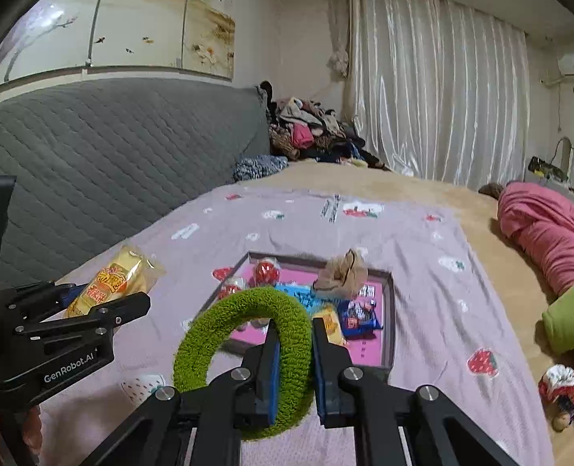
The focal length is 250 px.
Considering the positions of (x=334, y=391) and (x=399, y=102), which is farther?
(x=399, y=102)

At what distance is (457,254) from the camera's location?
0.545 metres

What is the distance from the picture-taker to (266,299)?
0.386 feet

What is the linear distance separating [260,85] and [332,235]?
183.1cm

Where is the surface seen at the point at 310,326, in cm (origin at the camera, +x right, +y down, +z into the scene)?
(1.0, 4.0, 10.1)

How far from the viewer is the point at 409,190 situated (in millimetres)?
1118

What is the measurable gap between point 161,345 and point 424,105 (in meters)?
2.743

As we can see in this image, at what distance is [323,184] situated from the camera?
45.53 inches

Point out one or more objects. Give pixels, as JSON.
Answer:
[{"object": "green fuzzy hair ring", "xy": [248, 343]}]

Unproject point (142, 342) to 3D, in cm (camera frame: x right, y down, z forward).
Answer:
(-24.1, 17.2, 32.6)

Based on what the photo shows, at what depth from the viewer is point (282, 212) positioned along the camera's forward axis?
79.0 cm

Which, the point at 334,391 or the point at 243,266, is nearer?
the point at 334,391

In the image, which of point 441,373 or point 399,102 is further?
point 399,102

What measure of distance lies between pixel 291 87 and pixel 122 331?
2.805 meters

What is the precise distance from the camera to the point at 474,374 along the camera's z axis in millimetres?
238

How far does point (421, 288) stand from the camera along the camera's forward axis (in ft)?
1.436

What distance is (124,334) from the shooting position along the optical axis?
33.5 centimetres

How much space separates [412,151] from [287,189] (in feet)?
6.012
